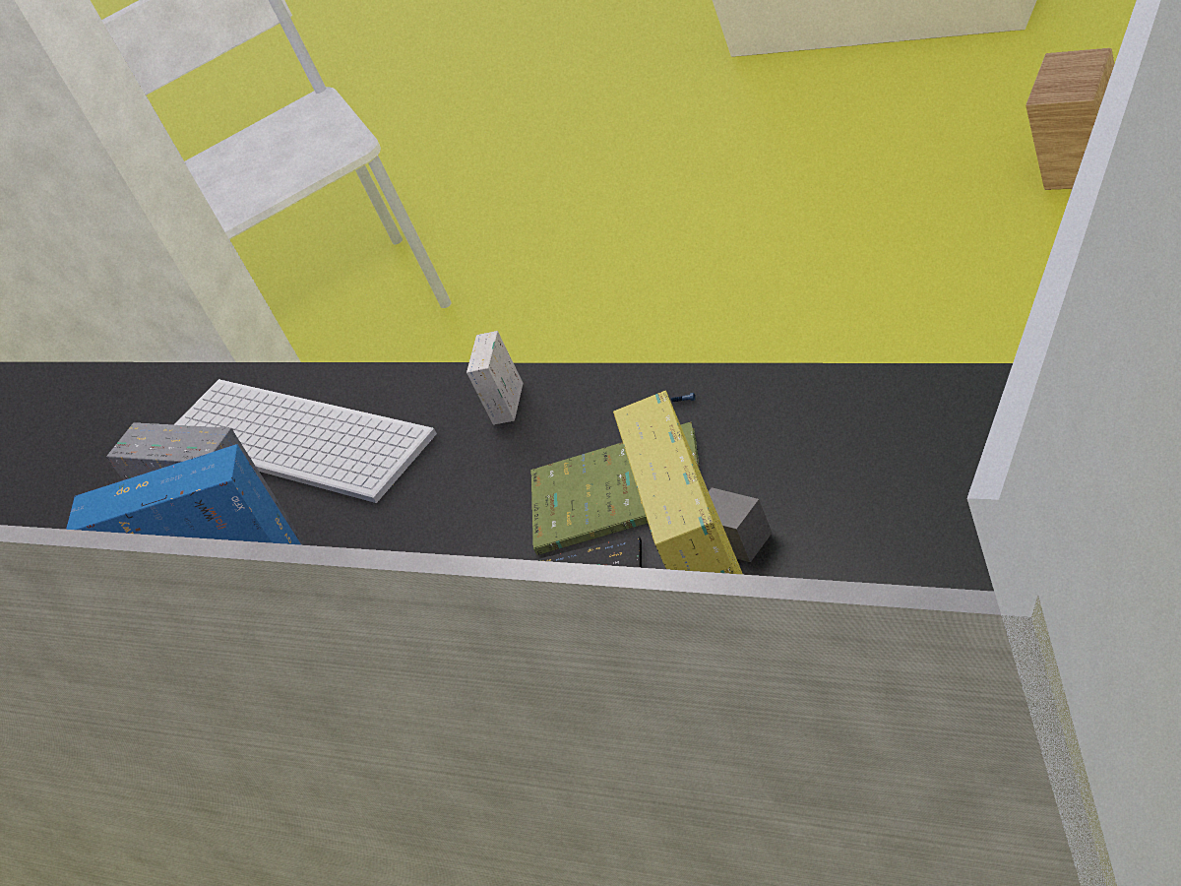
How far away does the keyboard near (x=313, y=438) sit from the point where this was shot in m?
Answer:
Approx. 2.38 m
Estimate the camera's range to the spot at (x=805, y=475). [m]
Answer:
Approx. 2.02 m
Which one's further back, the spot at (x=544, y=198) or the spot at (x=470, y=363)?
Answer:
The spot at (x=544, y=198)
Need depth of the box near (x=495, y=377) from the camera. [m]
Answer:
Approx. 2.24 m
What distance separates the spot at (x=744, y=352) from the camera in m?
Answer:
Approx. 3.72 m
